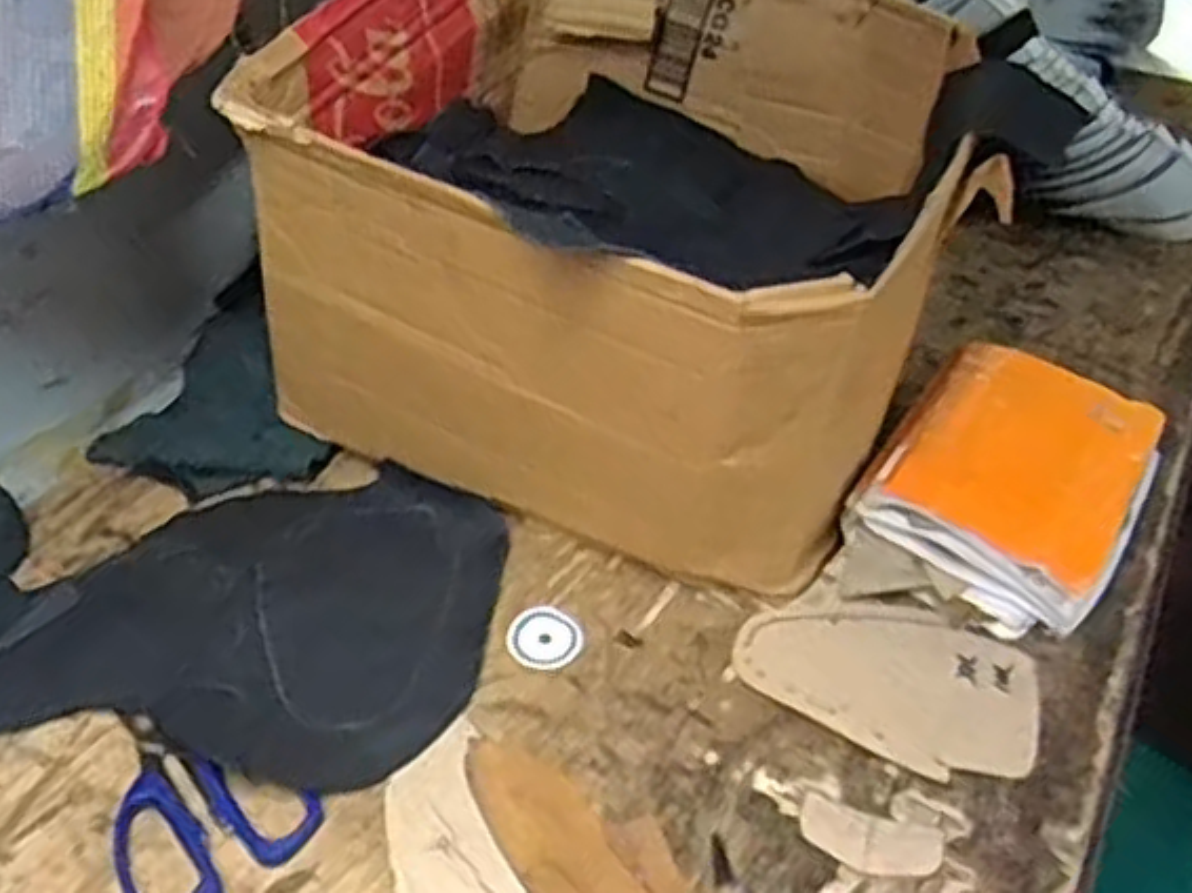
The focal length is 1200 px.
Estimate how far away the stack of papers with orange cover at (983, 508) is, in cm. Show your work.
Edge pixels: (1145, 402), (1001, 637)
Actual span ≈ 16.9 cm
Apparent span = √((1145 − 1001)² + (637 − 402)²) = 276 px
Distance = focal length × actual span ÷ apparent span = 1200 × 16.9 ÷ 276 = 73.5 cm
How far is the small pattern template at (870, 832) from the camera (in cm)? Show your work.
Edge pixels: (798, 819), (942, 862)
Actual span ≈ 7.0 cm
Apparent span = √((942 − 798)² + (862 − 819)²) = 150 px
Distance = focal length × actual span ÷ apparent span = 1200 × 7.0 ÷ 150 = 56.0 cm
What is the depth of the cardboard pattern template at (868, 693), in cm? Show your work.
Edge pixels: (738, 629), (1037, 756)
Actual span ≈ 17.1 cm
Apparent span = √((1037 − 738)² + (756 − 629)²) = 325 px
Distance = focal length × actual span ÷ apparent span = 1200 × 17.1 ÷ 325 = 63.1 cm
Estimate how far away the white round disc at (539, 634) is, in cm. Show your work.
Edge pixels: (506, 638), (584, 638)
Actual span ≈ 4.3 cm
Apparent span = 584 − 506 = 78 px
Distance = focal length × actual span ÷ apparent span = 1200 × 4.3 ÷ 78 = 66.2 cm
